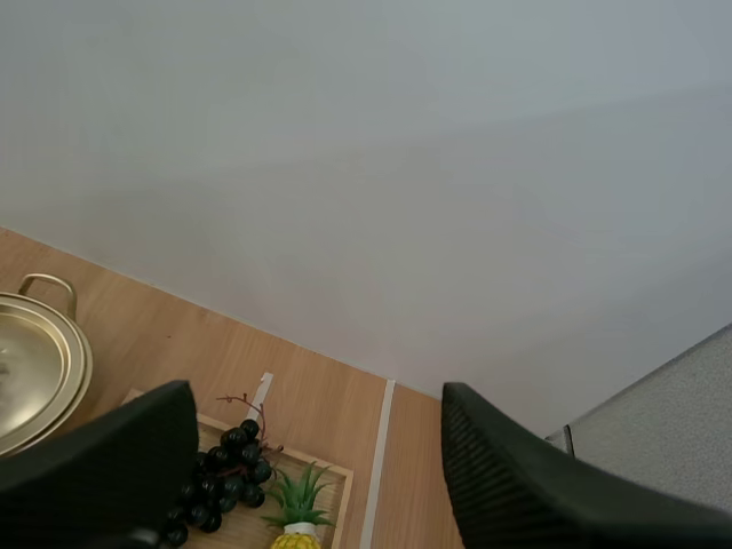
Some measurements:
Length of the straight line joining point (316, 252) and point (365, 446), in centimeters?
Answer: 25.2 cm.
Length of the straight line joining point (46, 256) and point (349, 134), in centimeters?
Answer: 43.4 cm.
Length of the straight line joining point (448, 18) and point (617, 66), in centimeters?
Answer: 12.5 cm.
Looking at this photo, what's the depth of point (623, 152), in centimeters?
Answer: 35.5 cm.
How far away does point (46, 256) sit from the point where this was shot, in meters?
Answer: 0.552 m.
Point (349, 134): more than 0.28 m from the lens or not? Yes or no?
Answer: Yes.
